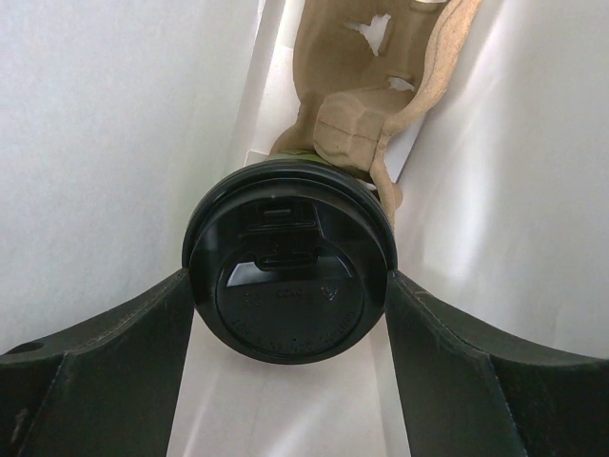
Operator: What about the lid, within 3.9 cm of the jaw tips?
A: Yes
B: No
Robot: A: Yes
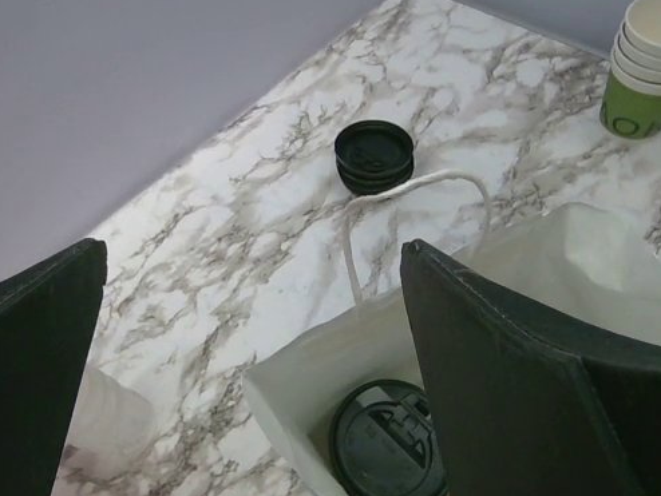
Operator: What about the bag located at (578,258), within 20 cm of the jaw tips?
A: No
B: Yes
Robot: A: No
